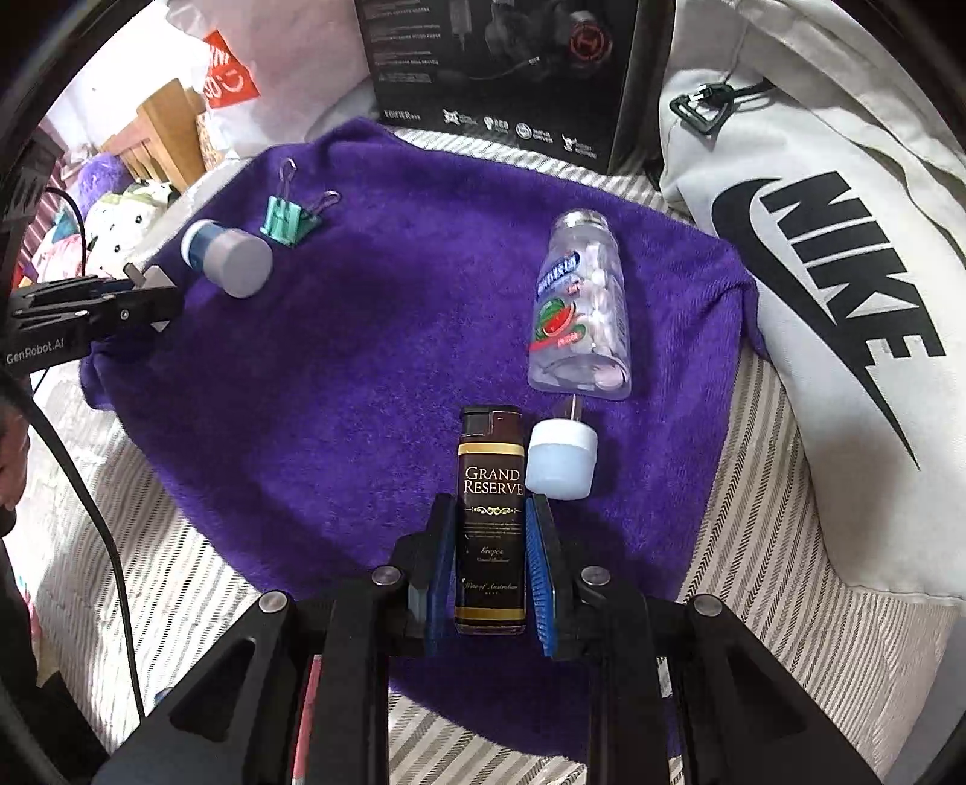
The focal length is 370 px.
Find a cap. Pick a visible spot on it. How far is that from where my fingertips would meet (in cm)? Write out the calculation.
Where the fingertips would meet: pixel (493, 512), depth ≈ 12.9 cm
Cap: pixel (560, 459), depth ≈ 11.5 cm
Ahead = object depth - fingertip depth = 11.5 - 12.9 = -1.4 cm
Right of the fingertips ≈ 2.1 cm
Down from the fingertips ≈ -2.1 cm
Distance = √(ahead² + right² + down²) = √((-1.4)² + 2.1² + (-2.1)²) = 3.3 cm
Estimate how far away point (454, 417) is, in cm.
14.3
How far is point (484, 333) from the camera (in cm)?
15.6
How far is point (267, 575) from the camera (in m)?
0.116
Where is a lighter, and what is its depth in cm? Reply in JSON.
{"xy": [491, 518], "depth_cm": 11.6}
